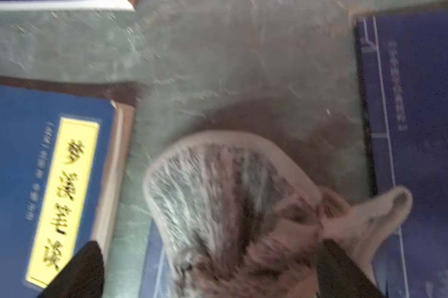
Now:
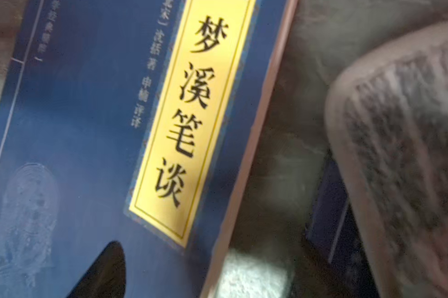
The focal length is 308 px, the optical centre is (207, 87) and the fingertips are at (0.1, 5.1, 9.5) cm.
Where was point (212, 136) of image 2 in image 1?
[77, 219]
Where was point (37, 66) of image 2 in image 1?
out of view
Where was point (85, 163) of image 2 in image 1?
out of view
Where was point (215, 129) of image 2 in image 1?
[79, 214]
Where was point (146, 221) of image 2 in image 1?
[38, 286]
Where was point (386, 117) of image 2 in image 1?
[168, 190]
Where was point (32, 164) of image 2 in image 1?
out of view
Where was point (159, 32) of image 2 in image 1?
[43, 152]
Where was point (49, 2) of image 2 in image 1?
out of view
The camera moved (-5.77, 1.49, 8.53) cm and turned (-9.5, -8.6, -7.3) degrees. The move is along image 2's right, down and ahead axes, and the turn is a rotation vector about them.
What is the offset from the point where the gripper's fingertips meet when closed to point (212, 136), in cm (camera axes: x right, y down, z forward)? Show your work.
Same point in image 1: (77, 219)
Lens distortion: small
With the camera's turn undone = (77, 219) rotated by (9.5, 8.6, 7.3) degrees = (123, 144)
Parallax in x = 123 - 212 = -89 px
Pixels from centre = 123 - 207 = -84 px
Depth = (focal length * move right - pixels from centre * move ahead) / parallax = (308 * (-5.77) - (-84) * 8.53) / (-89) = (-1777.16 - (-716.52)) / (-89) = -1060.64 / (-89) = 11.9 cm
Right of the camera = (x - centre x) * depth / focal length = (212 - 207) * 11.9 / 308 = 0.2 cm
Down from the camera = (y - centre y) * depth / focal length = (136 - 87) * 11.9 / 308 = 1.9 cm
Offset = (right, down, depth) - fingertips = (0.2, 1.9, 11.9) - (0.1, 5.1, 9.5) = (0.1, -3.2, 2.4) cm
Between the fingers? no
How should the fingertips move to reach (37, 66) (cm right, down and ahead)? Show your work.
Same point in image 1: out of view, so can't triangulate
Depth ~ 15.6 cm
Right of the camera = (x - centre x) * depth / focal length = (37 - 207) * 15.6 / 308 = -8.6 cm
Down from the camera = (y - centre y) * depth / focal length = (66 - 87) * 15.6 / 308 = -1.1 cm
Offset = (right, down, depth) - fingertips = (-8.6, -1.1, 15.6) - (0.1, 5.1, 9.5) = (-8.7, -6.2, 6.1) cm
Between the fingers? no
